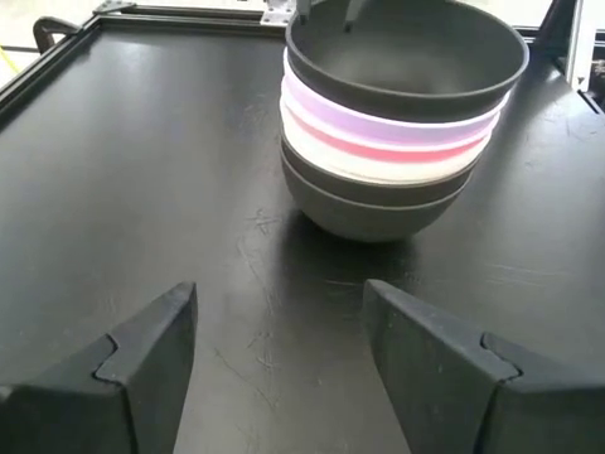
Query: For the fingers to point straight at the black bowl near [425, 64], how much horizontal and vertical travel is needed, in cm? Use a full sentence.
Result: To line the gripper up with the black bowl near [425, 64], it should move 13.2cm right and 7.0cm up.
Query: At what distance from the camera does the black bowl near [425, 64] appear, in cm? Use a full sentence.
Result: The depth of the black bowl near [425, 64] is 32.1cm.
